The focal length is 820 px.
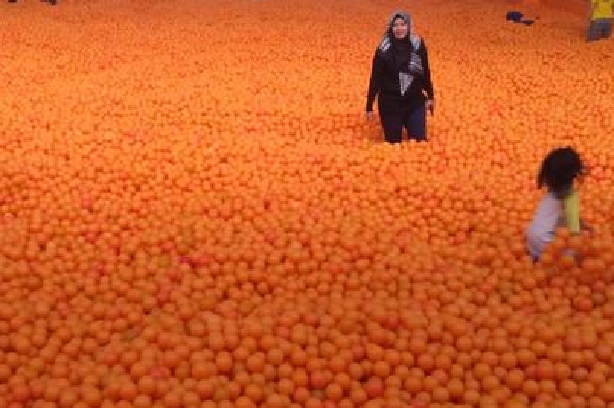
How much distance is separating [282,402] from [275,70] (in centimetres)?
809

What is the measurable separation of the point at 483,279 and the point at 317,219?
52.2 inches

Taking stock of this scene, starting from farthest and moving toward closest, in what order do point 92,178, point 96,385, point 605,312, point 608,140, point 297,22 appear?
point 297,22 → point 608,140 → point 92,178 → point 605,312 → point 96,385

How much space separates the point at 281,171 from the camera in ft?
23.9

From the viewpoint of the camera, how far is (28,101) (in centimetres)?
940

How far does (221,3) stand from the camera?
62.8ft

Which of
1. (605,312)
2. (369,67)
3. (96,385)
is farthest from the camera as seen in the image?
(369,67)

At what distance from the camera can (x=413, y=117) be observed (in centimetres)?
808

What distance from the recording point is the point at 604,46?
13834mm

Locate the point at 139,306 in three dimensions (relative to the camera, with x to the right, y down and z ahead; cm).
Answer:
(-103, 63, 500)

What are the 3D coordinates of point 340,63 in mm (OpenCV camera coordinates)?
(506, -2148, 12427)

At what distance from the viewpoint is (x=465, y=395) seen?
437cm

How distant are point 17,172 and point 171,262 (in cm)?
212

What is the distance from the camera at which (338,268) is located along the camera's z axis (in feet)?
18.3

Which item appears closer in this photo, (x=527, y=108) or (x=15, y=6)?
(x=527, y=108)

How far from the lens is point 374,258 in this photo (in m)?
5.76

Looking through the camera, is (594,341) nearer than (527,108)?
Yes

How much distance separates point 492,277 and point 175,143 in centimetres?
357

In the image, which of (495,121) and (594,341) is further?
(495,121)

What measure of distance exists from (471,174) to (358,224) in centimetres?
163

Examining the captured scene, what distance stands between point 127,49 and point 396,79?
6.57m

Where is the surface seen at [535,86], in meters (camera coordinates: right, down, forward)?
(3.04, -1.59, 11.22)

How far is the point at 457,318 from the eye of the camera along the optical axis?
492 cm
